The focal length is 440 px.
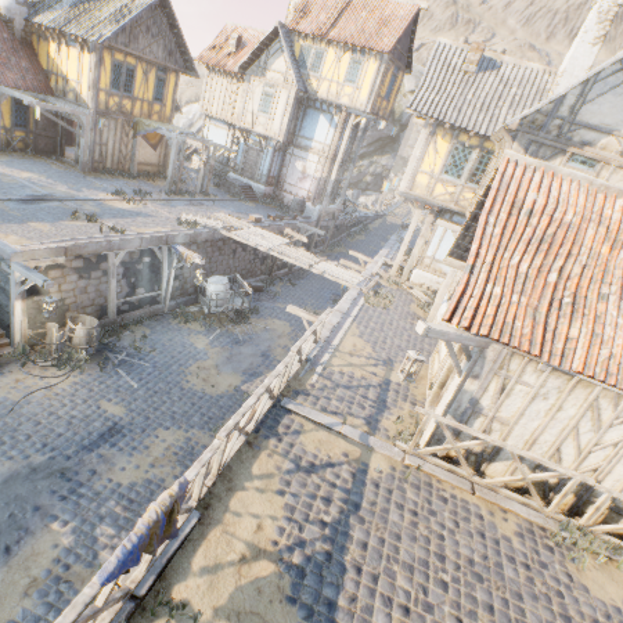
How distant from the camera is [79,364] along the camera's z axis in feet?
44.3

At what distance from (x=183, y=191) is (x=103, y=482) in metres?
18.7

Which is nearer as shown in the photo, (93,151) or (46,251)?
(46,251)

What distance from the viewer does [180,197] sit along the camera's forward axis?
24.8 metres

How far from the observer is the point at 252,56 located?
29238 mm

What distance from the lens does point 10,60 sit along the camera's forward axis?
70.8 ft

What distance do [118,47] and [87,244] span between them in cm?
1309

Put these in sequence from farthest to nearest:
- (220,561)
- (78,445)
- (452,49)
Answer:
(452,49)
(78,445)
(220,561)

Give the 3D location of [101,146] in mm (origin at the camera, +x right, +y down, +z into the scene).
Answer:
(-11140, -8626, 23542)

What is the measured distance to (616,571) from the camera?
8.11 metres

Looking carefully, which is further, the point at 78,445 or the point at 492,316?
the point at 78,445

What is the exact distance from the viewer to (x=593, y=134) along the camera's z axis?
14.6m

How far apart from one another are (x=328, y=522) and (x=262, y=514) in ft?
3.64

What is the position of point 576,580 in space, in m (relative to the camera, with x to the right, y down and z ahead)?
(4.52, 4.64, 7.54)

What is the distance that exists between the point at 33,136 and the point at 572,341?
2587 cm

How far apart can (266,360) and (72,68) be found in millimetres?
17643

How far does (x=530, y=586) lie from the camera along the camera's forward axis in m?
7.08

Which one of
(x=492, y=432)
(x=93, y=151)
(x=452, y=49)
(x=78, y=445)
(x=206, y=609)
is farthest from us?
(x=93, y=151)

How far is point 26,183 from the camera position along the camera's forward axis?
59.9 ft

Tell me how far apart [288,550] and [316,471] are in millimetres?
1884

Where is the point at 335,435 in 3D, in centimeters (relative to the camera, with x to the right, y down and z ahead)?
(48, 262, 912)

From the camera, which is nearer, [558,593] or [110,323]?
[558,593]

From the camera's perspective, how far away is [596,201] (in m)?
9.84
